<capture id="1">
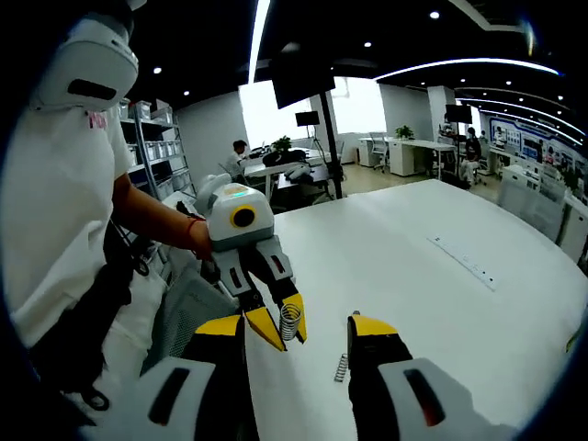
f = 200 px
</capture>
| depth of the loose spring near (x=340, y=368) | 10.0 in. |
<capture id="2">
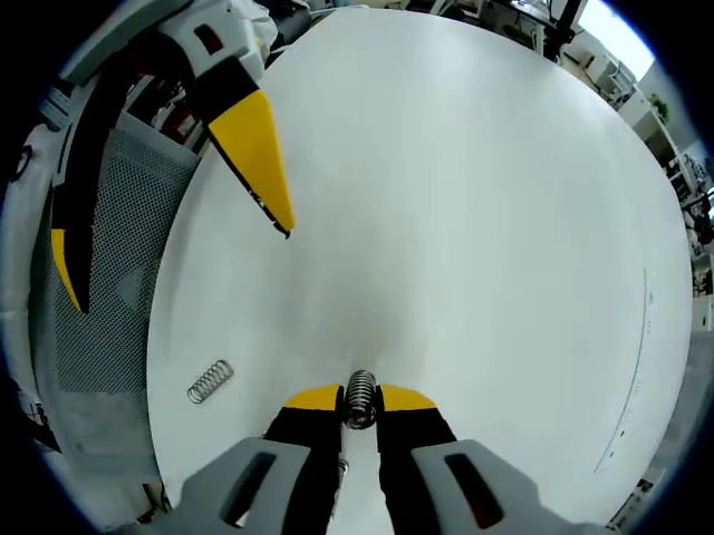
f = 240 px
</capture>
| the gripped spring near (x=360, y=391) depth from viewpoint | 4.3 in. |
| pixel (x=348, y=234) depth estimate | 6.2 in. |
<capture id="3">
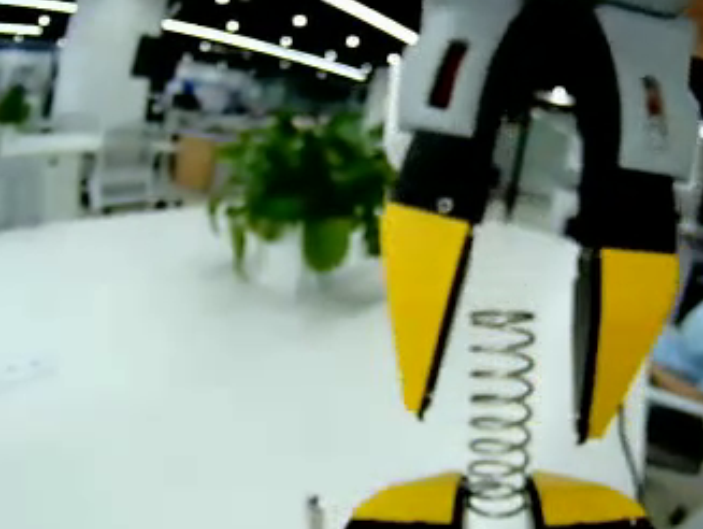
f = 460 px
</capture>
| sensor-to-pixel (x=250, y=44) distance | 212.6 in. |
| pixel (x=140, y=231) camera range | 38.3 in. |
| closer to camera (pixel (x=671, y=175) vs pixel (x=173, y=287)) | Pixel (x=671, y=175). |
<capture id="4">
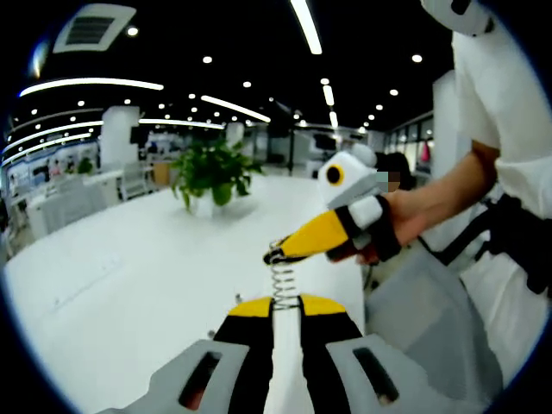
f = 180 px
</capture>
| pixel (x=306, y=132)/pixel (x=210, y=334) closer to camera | Pixel (x=210, y=334). |
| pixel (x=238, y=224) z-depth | 25.6 in. |
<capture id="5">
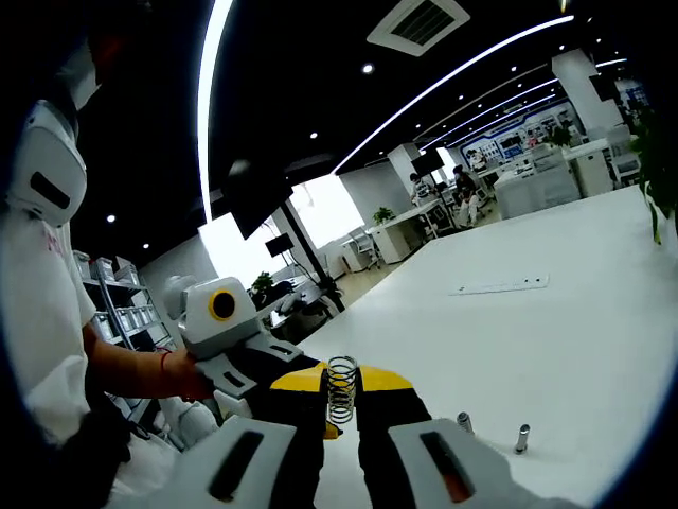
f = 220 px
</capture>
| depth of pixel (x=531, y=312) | 12.2 in. |
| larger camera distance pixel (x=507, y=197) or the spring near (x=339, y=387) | Pixel (x=507, y=197). |
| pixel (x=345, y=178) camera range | 223.3 in. |
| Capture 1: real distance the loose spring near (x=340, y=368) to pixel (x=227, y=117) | 189.7 in. |
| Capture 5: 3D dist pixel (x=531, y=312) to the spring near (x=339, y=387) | 16.6 in. |
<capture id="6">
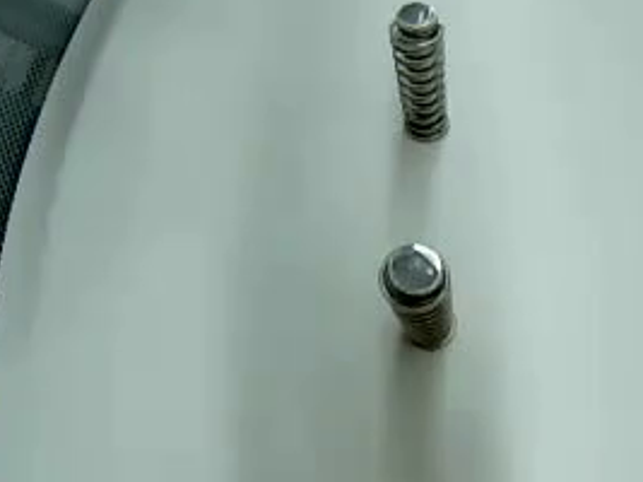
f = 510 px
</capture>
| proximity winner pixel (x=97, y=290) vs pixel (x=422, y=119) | Pixel (x=422, y=119). |
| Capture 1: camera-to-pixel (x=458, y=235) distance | 18.9 in. |
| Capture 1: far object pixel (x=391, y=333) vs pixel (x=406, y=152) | Pixel (x=406, y=152). |
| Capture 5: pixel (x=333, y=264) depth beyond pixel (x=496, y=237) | 179.8 in. |
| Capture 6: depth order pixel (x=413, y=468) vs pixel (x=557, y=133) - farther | Pixel (x=557, y=133). |
